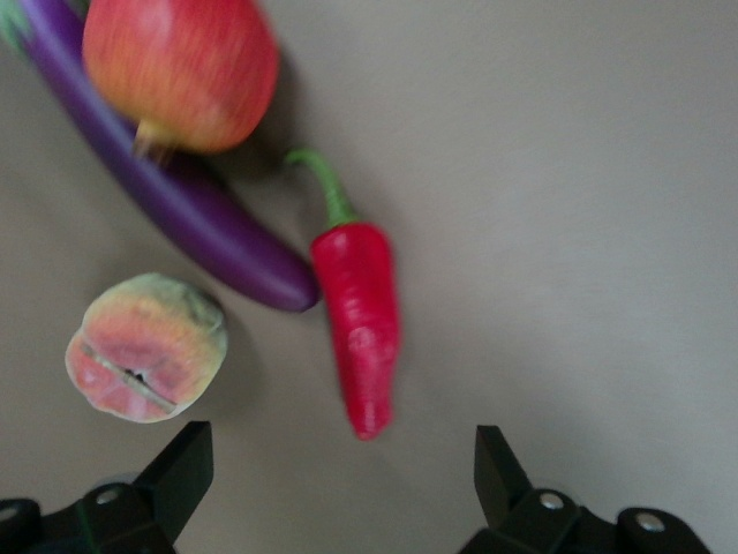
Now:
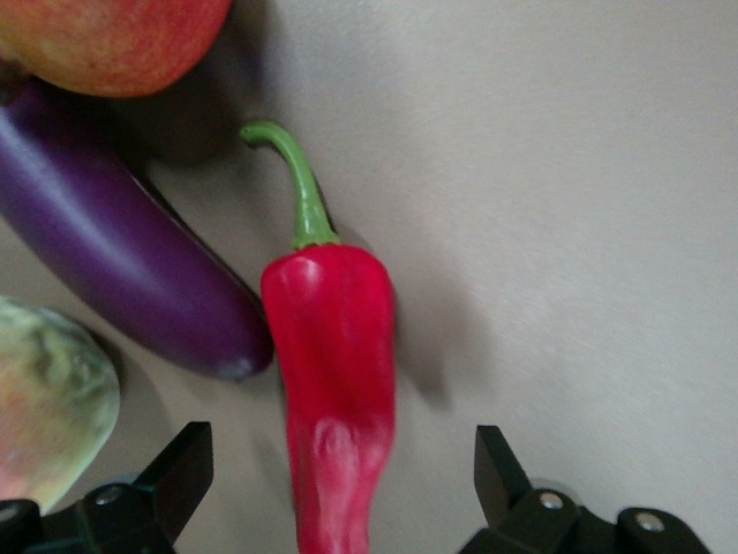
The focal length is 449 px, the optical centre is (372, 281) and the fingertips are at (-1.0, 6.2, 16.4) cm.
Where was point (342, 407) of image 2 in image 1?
[365, 322]
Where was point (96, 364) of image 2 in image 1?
[215, 313]
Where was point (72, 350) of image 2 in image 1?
[204, 305]
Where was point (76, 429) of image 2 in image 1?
[214, 349]
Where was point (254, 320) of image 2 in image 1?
[306, 275]
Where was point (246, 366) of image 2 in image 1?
[304, 303]
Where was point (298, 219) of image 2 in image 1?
[329, 210]
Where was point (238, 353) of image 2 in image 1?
[299, 295]
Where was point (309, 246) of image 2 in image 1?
[338, 225]
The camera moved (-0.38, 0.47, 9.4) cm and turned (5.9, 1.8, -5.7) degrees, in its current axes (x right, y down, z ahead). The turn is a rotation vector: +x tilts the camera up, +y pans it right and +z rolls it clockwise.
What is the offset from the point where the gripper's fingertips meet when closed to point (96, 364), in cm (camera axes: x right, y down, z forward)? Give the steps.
Match in image 1: (215, 313)
Lens distortion: small
Corrected for the turn = (215, 313) rotated by (-5.9, -1.8, 5.7) degrees = (192, 344)
Shift in x = 192 − 96 = 96 px
Pixels from centre = 192 − 372 = -180 px
Depth = (focal length × move right − pixels from centre × move ahead) ÷ shift = (449 × (-0.38) − (-180) × 9.4) ÷ 96 = (-170.62 − (-1692)) ÷ 96 = 1521.38 ÷ 96 = 15.8 cm
Right of the camera = (x − centre x) × depth ÷ focal length = (96 − 372) × 15.8 ÷ 449 = -9.7 cm
Down from the camera = (y − centre y) × depth ÷ focal length = (364 − 281) × 15.8 ÷ 449 = 2.9 cm
Offset = (right, down, depth) − fingertips = (-9.7, 2.9, 15.8) − (-1.0, 6.2, 16.4) = (-8.7, -3.3, -0.6) cm
Would closing now pinch that exact spot? no
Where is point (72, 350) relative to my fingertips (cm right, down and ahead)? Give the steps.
Match in image 1: (204, 305)
Lens distortion: small
Corrected for the turn = (204, 305) rotated by (-5.9, -1.8, 5.7) degrees = (182, 334)
Shift in x = 182 − 72 = 110 px
Pixels from centre = 182 − 372 = -190 px
Depth = (focal length × move right − pixels from centre × move ahead) ÷ shift = (449 × (-0.38) − (-190) × 9.4) ÷ 110 = (-170.62 − (-1786)) ÷ 110 = 1615.38 ÷ 110 = 14.7 cm
Right of the camera ≈ -10.0 cm
Down from the camera ≈ 2.3 cm
Offset = (right, down, depth) − fingertips = (-10.0, 2.3, 14.7) − (-1.0, 6.2, 16.4) = (-9.0, -3.9, -1.7) cm
Would closing now pinch that exact spot? no
